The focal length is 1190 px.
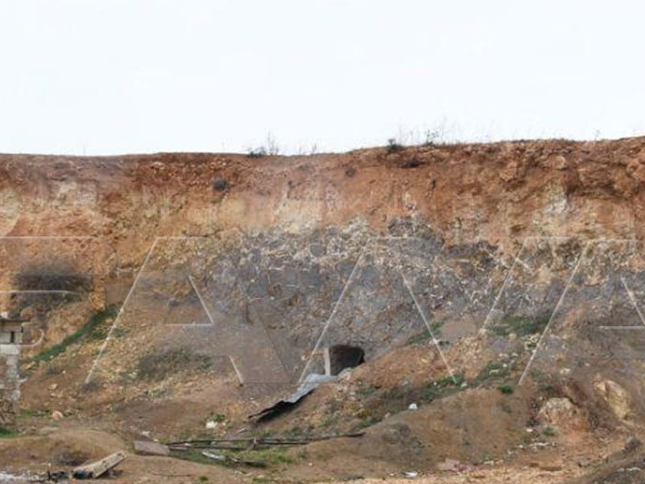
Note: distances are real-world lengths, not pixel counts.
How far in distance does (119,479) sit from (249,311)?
11.4m

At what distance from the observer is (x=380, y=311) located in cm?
2405

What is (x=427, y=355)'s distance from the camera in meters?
21.4

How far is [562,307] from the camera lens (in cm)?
2234

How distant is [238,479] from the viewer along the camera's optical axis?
1473 centimetres

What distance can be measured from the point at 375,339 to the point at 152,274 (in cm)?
638

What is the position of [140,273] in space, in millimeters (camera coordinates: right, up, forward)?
(-4200, -739, 27489)

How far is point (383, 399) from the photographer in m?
20.3

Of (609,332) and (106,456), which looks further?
(609,332)

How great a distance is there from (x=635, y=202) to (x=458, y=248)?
3606 millimetres

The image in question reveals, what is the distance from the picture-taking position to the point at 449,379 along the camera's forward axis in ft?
67.6

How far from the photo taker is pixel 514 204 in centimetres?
2438

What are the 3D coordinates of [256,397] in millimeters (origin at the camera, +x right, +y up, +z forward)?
(-1262, -2973, 22684)

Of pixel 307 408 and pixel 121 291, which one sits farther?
pixel 121 291

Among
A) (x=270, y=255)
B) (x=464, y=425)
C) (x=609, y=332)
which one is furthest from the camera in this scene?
(x=270, y=255)

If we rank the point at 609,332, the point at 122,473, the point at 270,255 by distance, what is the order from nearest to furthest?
1. the point at 122,473
2. the point at 609,332
3. the point at 270,255

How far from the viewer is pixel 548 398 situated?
1943 centimetres

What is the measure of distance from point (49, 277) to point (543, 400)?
13.2m

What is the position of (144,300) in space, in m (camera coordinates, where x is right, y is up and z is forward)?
(-4.01, -1.32, 26.74)

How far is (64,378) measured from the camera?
81.4 feet

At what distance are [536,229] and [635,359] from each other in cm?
377

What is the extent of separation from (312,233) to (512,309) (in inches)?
210

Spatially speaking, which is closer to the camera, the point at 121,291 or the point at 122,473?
the point at 122,473
